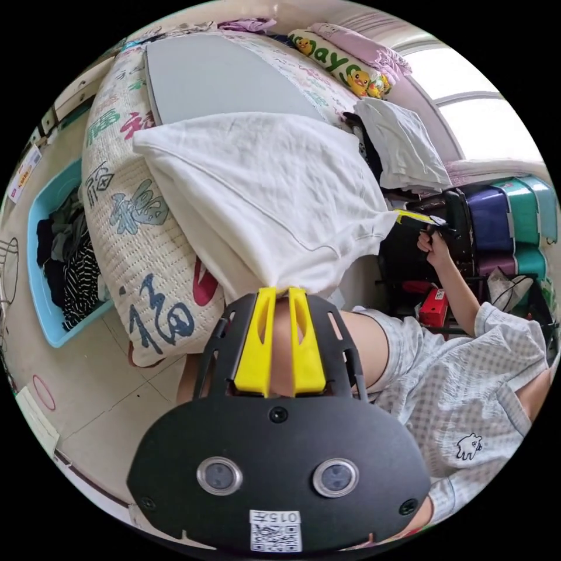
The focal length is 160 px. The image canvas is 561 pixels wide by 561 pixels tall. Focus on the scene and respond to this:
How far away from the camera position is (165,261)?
0.588 ft

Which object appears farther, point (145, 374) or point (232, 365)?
point (145, 374)

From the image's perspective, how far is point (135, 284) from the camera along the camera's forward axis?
163 mm

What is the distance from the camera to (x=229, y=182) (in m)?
0.18

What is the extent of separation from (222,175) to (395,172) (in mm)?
585

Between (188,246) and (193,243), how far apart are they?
17 mm

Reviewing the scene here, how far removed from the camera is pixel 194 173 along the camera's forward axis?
6.41 inches

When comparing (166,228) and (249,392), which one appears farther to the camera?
(166,228)

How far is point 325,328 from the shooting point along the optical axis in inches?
3.39

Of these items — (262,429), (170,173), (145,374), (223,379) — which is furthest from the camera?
(145,374)

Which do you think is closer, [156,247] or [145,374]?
[156,247]

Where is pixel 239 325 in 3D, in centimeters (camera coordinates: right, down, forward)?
(-2.4, 2.2, 8.7)

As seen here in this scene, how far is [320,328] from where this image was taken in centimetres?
8.7

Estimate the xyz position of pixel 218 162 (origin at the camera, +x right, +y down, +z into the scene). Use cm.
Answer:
(-8.8, -17.1, 18.0)

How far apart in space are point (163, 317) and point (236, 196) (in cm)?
18.7

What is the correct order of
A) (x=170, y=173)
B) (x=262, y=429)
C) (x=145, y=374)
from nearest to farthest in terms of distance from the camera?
(x=262, y=429) < (x=170, y=173) < (x=145, y=374)

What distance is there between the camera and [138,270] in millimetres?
163

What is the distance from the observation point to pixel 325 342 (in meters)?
0.08

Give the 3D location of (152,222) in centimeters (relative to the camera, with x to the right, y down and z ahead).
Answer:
(-17.5, -8.6, 17.0)

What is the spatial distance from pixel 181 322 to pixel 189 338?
26 mm

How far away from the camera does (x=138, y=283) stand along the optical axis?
0.539 ft

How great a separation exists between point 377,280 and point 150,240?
65.80 inches

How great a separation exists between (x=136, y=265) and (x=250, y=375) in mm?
212
